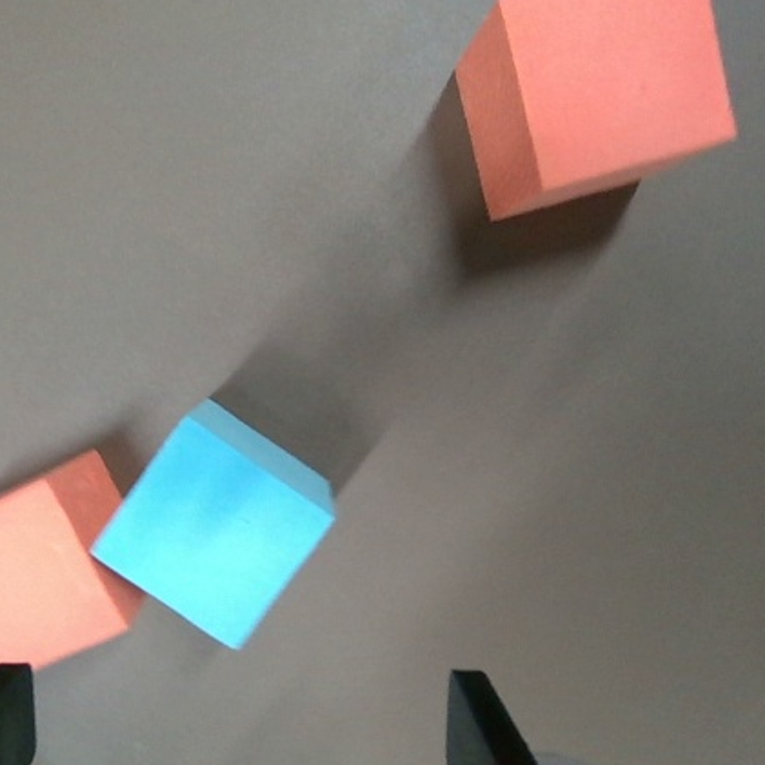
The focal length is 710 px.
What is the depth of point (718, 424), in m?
0.290
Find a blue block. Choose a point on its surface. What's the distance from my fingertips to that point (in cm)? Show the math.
Where the fingertips would meet: at (241, 706), depth ≈ 16.4 cm
Blue block: at (213, 526), depth ≈ 24.0 cm
Forward = object depth - fingertip depth = 24.0 - 16.4 = 7.6 cm
Right of the fingertips ≈ -1.4 cm
Down from the fingertips ≈ -3.3 cm
Distance = √(forward² + right² + down²) = √(7.6² + (-1.4)² + (-3.3)²) = 8.4 cm
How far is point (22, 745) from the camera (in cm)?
14.4
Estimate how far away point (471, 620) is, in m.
0.304
